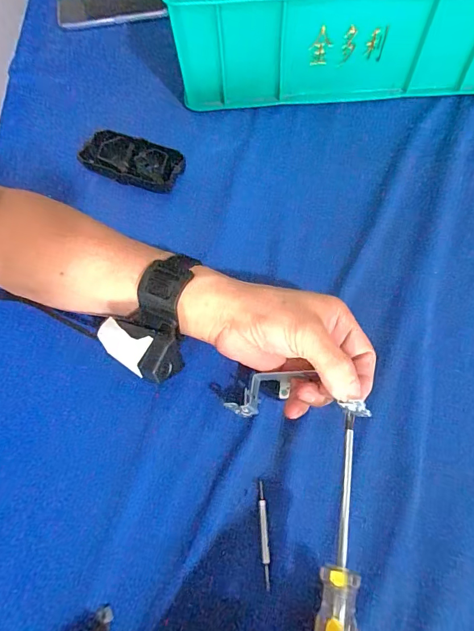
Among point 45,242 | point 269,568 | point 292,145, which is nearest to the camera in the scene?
point 269,568

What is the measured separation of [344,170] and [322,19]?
0.588ft

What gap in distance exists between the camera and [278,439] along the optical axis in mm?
317

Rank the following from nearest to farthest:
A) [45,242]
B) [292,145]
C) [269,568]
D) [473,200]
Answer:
[269,568] < [45,242] < [473,200] < [292,145]

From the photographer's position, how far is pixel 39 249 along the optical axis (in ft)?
1.06

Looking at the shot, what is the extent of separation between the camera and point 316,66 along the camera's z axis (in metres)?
0.45

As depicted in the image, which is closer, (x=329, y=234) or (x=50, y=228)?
(x=50, y=228)

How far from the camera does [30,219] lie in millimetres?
334

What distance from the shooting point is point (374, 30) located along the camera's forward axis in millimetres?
408

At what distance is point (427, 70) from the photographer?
0.45 metres

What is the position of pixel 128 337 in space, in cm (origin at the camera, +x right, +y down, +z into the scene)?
(-8.1, 1.6, 29.8)

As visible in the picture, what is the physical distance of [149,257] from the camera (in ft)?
1.05

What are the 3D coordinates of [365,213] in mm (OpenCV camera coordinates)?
(186, -147, 545)

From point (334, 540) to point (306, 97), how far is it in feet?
1.58

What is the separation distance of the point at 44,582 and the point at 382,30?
61.6cm

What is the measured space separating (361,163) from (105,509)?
0.49 m

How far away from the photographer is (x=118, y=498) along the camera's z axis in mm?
341

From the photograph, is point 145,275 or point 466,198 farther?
point 466,198

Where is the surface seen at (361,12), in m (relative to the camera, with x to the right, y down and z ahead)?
(0.130, -0.317, 0.389)

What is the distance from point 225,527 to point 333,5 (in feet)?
1.63

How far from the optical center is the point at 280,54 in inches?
16.86

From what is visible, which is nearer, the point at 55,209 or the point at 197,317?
the point at 197,317

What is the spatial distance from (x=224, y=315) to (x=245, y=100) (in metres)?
0.33
